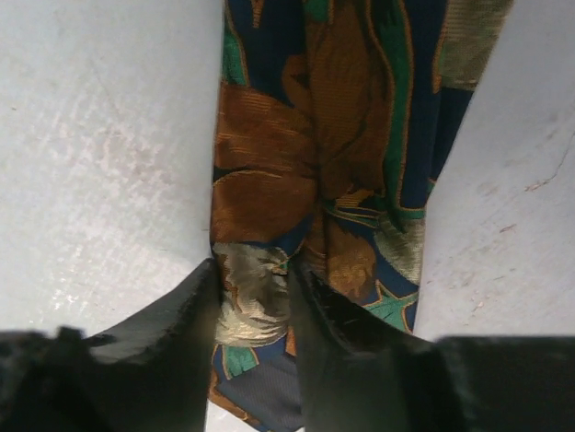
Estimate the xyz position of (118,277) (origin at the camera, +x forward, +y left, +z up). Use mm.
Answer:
(146, 65, -24)

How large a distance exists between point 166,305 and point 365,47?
8.5 cm

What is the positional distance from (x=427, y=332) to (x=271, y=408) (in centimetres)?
7.8

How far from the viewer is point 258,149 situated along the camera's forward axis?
118mm

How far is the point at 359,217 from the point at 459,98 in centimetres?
4.6

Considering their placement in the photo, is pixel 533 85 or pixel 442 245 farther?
pixel 442 245

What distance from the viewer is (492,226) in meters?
0.154

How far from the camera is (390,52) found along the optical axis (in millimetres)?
107

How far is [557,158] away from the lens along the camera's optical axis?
0.143 m

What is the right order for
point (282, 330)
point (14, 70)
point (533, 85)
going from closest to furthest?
point (14, 70) → point (533, 85) → point (282, 330)

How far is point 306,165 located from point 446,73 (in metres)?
0.046

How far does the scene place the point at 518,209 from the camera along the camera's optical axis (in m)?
0.152

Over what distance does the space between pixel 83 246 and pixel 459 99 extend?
0.134 metres

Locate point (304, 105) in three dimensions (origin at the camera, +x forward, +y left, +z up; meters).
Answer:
(0.114, -0.005, 0.032)

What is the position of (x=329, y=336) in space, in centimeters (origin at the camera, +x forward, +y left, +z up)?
(7.8, -0.8, -2.4)

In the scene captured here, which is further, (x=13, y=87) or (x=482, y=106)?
(x=482, y=106)

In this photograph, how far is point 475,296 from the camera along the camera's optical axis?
173 millimetres

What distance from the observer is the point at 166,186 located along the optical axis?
0.424ft

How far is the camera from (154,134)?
12.0 centimetres

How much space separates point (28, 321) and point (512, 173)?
0.193m

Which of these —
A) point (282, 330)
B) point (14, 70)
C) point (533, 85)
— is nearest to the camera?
point (14, 70)

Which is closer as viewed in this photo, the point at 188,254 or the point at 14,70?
the point at 14,70

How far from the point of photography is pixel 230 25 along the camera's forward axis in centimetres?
10.5
